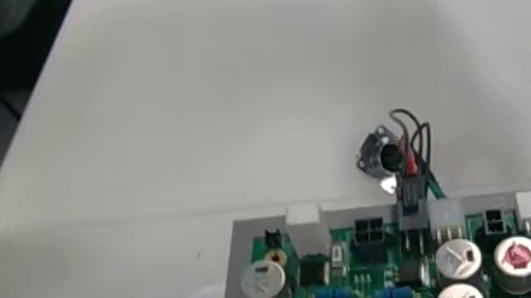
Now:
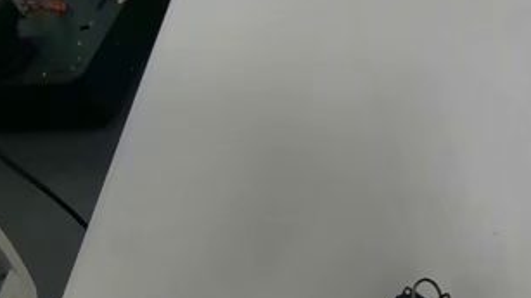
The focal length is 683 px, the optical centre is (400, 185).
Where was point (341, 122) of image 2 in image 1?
[302, 8]
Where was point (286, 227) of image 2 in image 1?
[244, 105]
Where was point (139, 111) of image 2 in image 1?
[81, 5]
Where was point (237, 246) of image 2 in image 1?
[191, 125]
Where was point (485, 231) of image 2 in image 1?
[458, 101]
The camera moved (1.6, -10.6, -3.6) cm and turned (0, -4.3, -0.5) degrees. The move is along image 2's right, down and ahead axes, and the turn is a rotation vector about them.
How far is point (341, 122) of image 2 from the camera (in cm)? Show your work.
Match in image 1: (302, 8)
Lens distortion: small
Corrected for the turn = (302, 8) rotated by (0, 4.3, 0.5) degrees = (355, 9)
Shift in y = 9 − 122 = -113 px
Pixels from centre = 9 − 185 = -176 px
Depth = (focal length × move down − pixels from centre × move ahead) / shift = (683 × (-10.6) − (-176) × (-3.6)) / (-113) = (-7239.8 − 633.6) / (-113) = -7873.4 / (-113) = 69.7 cm
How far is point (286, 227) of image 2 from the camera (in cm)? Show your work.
Match in image 1: (244, 105)
Lens distortion: small
Corrected for the turn = (244, 105) rotated by (0, 4.3, 0.5) degrees = (298, 105)
Shift in y = 105 − 227 = -122 px
Pixels from centre = 105 − 185 = -80 px
Depth = (focal length × move down − pixels from centre × move ahead) / shift = (683 × (-10.6) − (-80) × (-3.6)) / (-122) = (-7239.8 − 288) / (-122) = -7527.8 / (-122) = 61.7 cm
